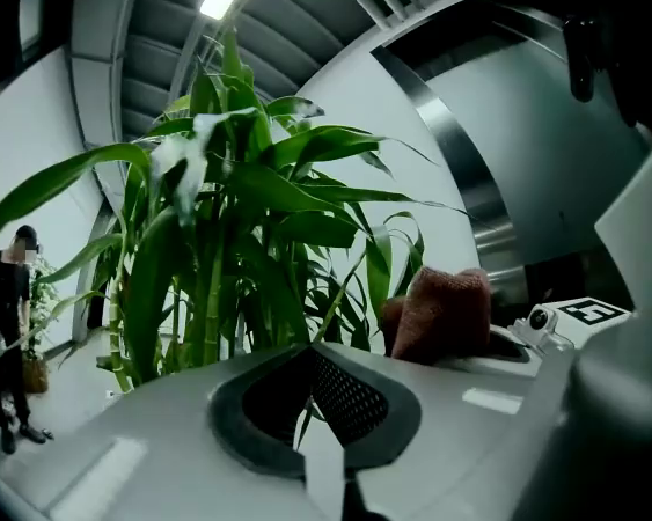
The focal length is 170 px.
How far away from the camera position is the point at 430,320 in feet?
0.24

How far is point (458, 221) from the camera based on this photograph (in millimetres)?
335

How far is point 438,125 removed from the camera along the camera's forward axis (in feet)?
1.16

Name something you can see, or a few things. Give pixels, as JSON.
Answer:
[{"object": "thin leaf", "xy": [339, 300]}]

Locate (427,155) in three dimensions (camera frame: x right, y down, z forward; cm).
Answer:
(28.2, -28.2, 40.2)

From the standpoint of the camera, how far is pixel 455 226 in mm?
338

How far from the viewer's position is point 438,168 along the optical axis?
1.240ft

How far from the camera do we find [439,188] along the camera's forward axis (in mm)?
376

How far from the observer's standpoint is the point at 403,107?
18.64 inches

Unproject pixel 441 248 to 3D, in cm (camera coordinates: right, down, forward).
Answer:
(26.0, -2.6, 35.8)

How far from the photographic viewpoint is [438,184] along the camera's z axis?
378 millimetres
